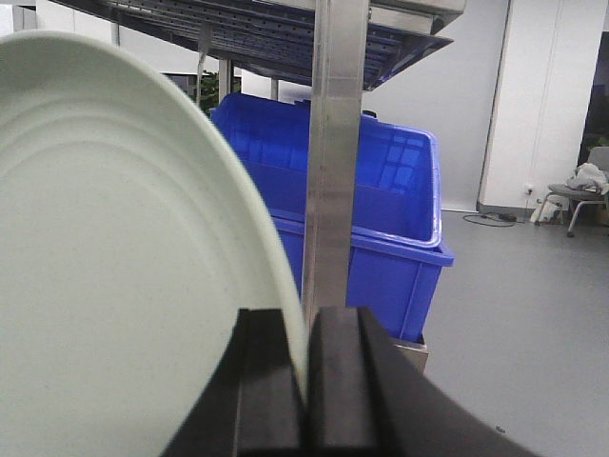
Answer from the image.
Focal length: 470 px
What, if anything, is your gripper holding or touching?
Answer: My dark gripper appears to be holding a pale, round, plate-like object by its edge.
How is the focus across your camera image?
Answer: The background is fairly sharp, while the dark gripper fingers close to the camera are blurry.
How far off is the round pale-green plate at (115,268) from whoever took this picture? Use a full sentence.
Answer: Along the camera's viewing axis, the round pale-green plate at (115,268) is 16.5 cm out.
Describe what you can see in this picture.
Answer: A large pale, round, plate-like object fills the left side beside dark gripper fingers, with blue plastic bins, a metal post and shelf, a grey floor and a chair in the background.
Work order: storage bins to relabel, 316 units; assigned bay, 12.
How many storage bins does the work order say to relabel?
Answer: 316 units
camera to point (21,308) distance pls
Tell me briefly.
Answer: The distance between the lens and point (21,308) is 17.8 cm.
